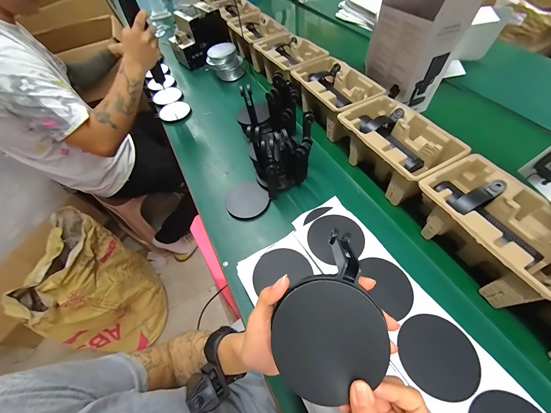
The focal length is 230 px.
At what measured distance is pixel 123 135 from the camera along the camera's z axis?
66.1 centimetres

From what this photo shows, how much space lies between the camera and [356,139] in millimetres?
508

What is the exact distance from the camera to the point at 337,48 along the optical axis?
1.368 meters

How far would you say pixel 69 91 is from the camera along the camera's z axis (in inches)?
22.75

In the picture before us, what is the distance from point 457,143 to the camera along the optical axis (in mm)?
448

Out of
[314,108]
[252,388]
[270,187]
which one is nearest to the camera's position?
[252,388]

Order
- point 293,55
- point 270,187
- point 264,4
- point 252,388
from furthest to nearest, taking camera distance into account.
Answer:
1. point 264,4
2. point 293,55
3. point 270,187
4. point 252,388

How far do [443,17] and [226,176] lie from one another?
556 mm

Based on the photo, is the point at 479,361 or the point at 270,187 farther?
the point at 270,187

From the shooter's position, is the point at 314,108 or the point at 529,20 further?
the point at 529,20

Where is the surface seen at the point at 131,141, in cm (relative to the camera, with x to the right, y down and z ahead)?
(-53.7, -24.5, 87.6)

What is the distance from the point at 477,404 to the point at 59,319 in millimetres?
997

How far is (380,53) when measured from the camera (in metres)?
0.597

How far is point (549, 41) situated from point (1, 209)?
2836 mm

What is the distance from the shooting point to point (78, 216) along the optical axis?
32.76 inches

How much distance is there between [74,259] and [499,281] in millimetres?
1042

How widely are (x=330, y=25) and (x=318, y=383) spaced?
1581mm

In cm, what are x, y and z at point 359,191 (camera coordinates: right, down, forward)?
(18.9, -3.4, 52.1)

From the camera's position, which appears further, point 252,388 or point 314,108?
point 314,108

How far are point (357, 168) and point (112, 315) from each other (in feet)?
3.198

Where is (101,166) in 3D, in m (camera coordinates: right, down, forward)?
(-0.600, -0.137, 0.809)

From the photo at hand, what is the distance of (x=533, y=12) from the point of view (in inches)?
45.41

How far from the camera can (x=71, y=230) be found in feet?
2.802
